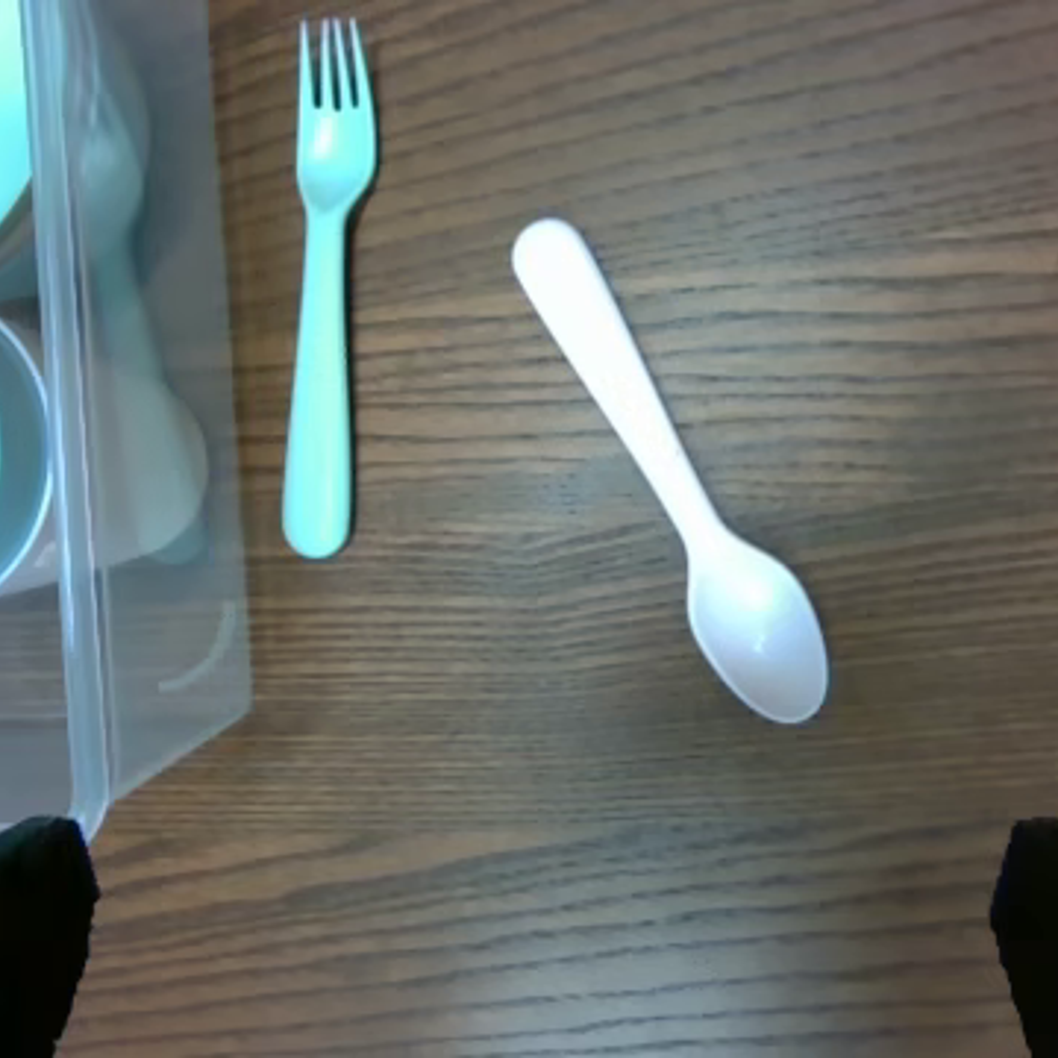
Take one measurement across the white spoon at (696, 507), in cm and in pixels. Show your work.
Actual size ≈ 15.8 cm
Endpoints: (552, 218), (802, 718)
Size in the image = √((802 - 552)² + (718 - 218)²) = 559 px
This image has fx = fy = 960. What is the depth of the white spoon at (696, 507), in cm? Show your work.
Distance = focal length · actual size / size in the image = 960 · 15.8 / 559 = 27.1 cm
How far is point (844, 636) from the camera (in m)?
0.271
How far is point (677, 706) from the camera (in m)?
0.282
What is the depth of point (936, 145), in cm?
26.2
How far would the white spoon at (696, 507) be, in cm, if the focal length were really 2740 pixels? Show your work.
Distance = focal length · actual size / size in the image = 2740 · 15.8 / 559 = 77.4 cm
